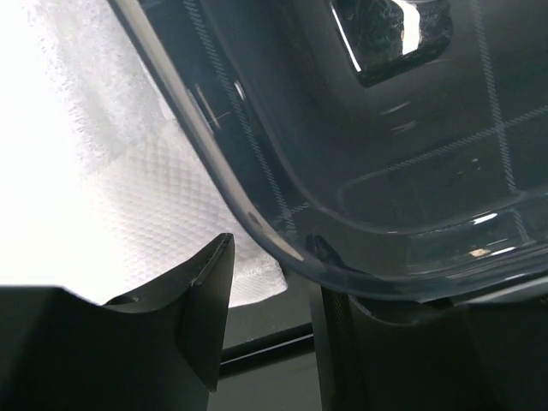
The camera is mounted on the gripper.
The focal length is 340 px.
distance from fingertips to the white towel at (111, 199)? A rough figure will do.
~3 inches

